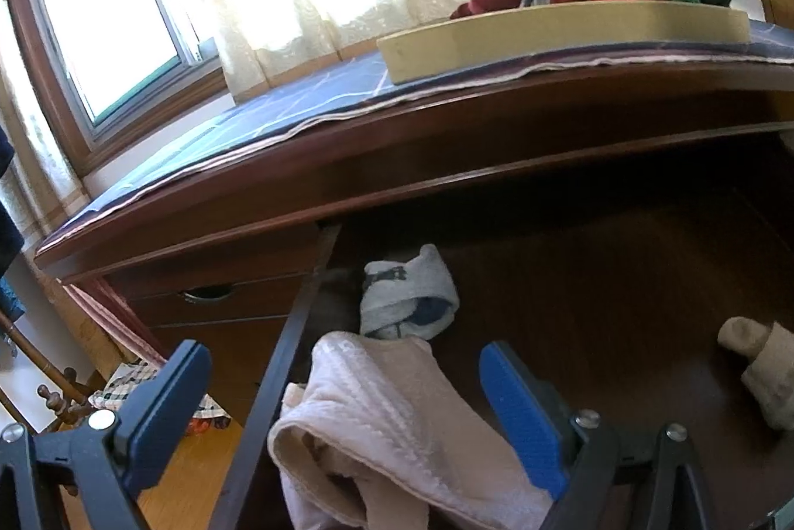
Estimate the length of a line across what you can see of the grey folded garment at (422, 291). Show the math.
Actual size: about 6.1 cm
Opposite edges: (363, 291), (457, 292)
Size in the image = sqrt((457 - 363)^2 + (292 - 291)^2) = 94 px
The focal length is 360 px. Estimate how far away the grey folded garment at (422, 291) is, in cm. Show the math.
Depth = focal length * actual size / size in the image = 360 * 6.1 / 94 = 23.4 cm
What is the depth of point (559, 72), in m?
0.141
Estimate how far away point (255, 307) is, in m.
0.335
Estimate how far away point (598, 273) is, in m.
0.215
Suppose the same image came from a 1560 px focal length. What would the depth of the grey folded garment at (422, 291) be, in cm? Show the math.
Depth = focal length * actual size / size in the image = 1560 * 6.1 / 94 = 101.2 cm
